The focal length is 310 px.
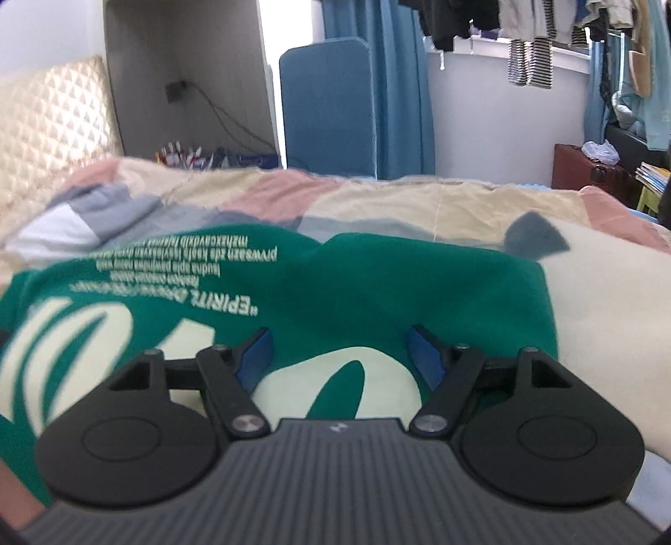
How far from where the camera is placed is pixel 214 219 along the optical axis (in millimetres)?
534

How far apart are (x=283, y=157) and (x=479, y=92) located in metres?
1.320

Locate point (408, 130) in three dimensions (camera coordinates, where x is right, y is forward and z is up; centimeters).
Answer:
(42.4, 179.2, 81.9)

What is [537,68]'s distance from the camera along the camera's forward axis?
1028 millimetres

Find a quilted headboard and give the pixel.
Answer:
[50, 122]

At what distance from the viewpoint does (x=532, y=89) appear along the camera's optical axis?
1.500 m

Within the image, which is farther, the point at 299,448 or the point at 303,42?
the point at 303,42

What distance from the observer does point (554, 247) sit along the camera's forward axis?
10.25 inches

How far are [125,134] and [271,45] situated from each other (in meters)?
0.676

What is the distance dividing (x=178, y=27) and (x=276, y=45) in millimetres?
475

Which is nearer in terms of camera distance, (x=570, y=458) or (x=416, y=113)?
(x=570, y=458)

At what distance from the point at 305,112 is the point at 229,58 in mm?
415

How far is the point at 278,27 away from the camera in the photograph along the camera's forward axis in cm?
105.6

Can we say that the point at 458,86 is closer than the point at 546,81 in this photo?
No

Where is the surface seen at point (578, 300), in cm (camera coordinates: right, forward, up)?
(19.7, 20.6, -3.0)

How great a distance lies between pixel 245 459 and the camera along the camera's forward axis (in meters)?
0.047

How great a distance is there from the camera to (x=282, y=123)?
120.2 cm

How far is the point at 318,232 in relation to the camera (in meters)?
0.448

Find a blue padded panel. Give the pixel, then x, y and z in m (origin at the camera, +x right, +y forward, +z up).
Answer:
(327, 109), at (-0.045, 1.095, 0.580)
